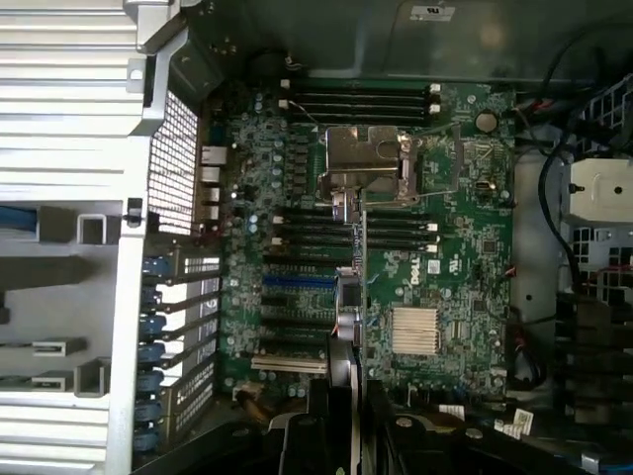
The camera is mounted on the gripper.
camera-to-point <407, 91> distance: 0.388m
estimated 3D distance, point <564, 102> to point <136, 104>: 0.446m
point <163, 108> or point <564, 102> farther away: point <564, 102>
